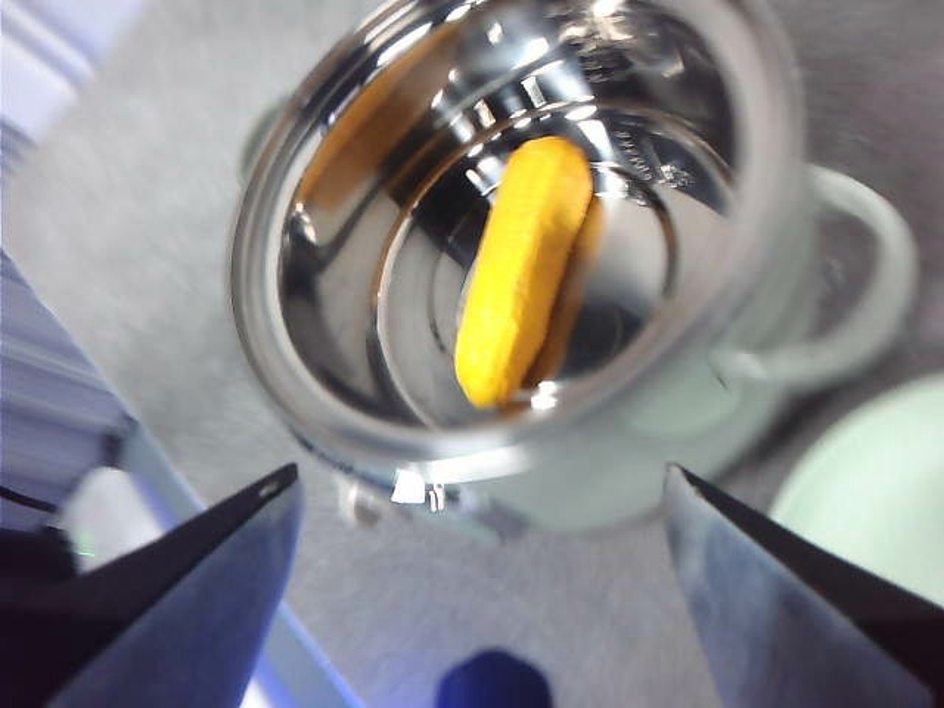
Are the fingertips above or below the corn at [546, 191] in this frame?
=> Below
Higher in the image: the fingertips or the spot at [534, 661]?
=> The fingertips
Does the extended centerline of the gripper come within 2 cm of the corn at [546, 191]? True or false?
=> False
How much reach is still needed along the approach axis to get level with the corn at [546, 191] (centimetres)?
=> Approximately 19.2 cm
